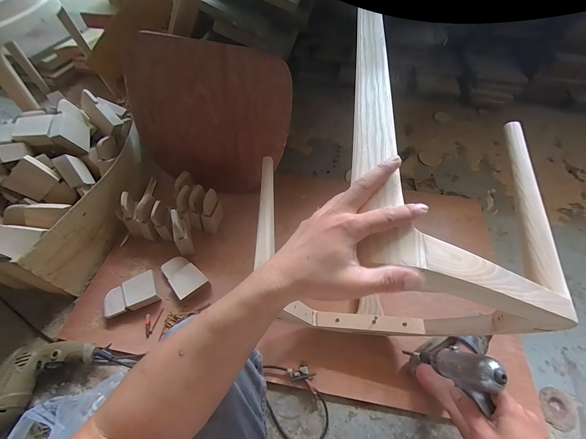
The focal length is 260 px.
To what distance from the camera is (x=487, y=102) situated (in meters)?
1.382

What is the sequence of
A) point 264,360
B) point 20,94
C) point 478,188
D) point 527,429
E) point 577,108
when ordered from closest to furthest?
1. point 527,429
2. point 264,360
3. point 20,94
4. point 478,188
5. point 577,108

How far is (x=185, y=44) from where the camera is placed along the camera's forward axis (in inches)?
28.25

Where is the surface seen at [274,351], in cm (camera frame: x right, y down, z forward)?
(-5.0, 34.8, 69.6)

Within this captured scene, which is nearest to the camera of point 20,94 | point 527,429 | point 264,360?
point 527,429

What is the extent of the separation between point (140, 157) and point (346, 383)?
0.974 m

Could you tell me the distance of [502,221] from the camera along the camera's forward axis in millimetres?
1005

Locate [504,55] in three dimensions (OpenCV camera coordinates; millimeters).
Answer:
(1074, -830, 1342)

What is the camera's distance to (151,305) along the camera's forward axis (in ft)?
2.498

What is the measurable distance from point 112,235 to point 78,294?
0.645 ft

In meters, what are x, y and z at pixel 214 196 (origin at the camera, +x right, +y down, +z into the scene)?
(-0.252, -0.073, 0.849)

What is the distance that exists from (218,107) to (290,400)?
2.814 ft

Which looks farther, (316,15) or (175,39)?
(316,15)

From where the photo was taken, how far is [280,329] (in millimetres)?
730

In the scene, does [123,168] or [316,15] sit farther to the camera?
[316,15]

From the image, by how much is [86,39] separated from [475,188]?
5.602ft

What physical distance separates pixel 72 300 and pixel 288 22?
3.291 feet

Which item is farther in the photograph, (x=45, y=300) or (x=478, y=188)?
(x=478, y=188)

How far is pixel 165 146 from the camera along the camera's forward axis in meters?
0.933

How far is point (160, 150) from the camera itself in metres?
0.940

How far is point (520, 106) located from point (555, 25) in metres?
0.341

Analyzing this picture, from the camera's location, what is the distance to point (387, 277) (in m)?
0.233

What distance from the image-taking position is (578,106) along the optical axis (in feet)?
4.591
